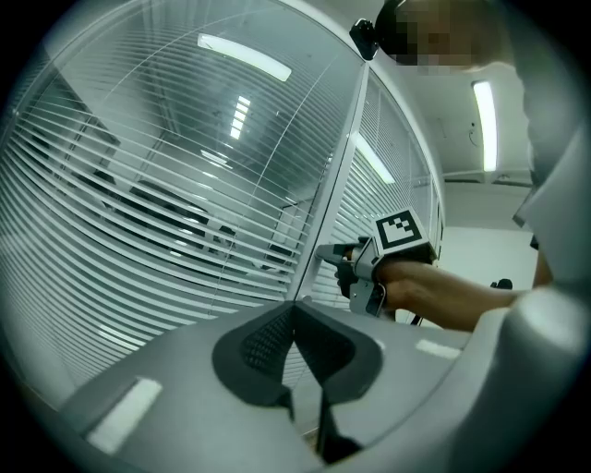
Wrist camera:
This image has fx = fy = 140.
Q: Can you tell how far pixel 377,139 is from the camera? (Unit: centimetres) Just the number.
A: 48.3
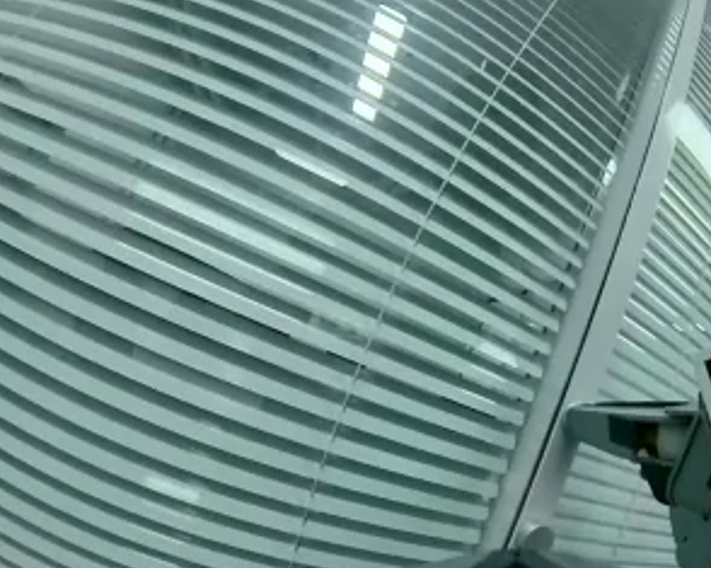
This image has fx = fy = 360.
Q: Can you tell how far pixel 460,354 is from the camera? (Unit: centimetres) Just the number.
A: 28.2
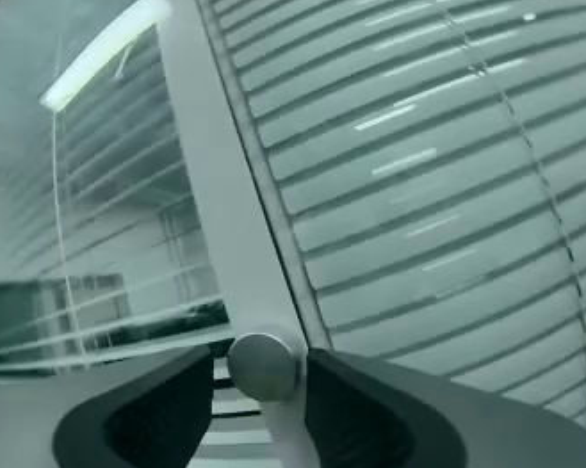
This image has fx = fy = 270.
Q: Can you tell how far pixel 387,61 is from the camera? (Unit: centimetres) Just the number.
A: 14.2
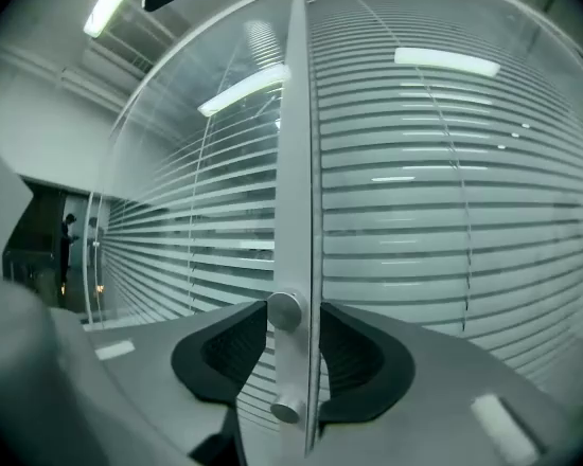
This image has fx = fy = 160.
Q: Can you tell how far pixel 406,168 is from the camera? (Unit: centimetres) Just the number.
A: 12.8
